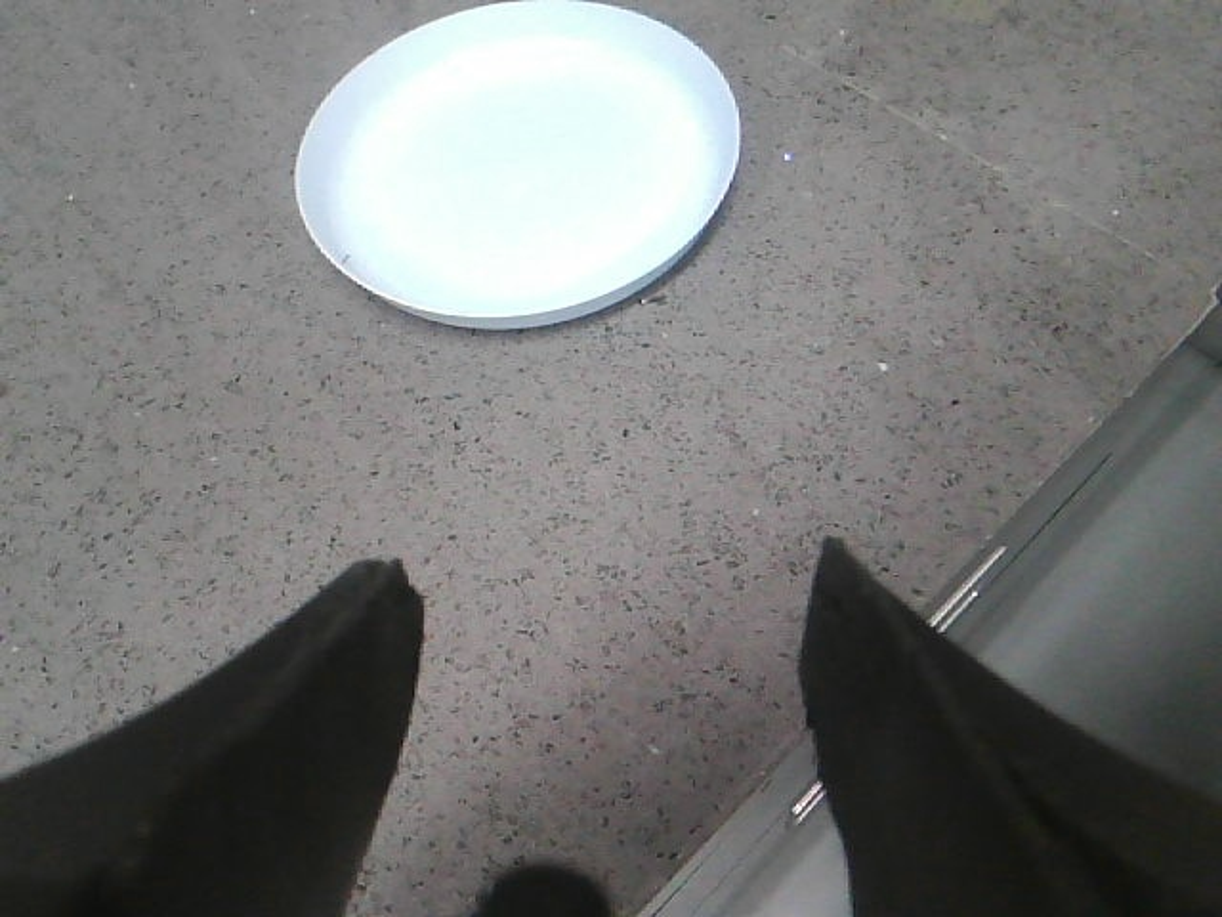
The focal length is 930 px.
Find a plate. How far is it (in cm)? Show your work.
Location: (516, 163)
Edge pixels: (296, 164), (736, 164)
Apparent size = 736 - 296 = 440 px
Physical size ≈ 18.1 cm
Depth = focal length × physical size / apparent size = 930 × 18.1 / 440 = 38.3 cm
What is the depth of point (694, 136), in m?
0.40
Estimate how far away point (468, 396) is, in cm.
34.6
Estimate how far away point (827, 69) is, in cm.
42.2
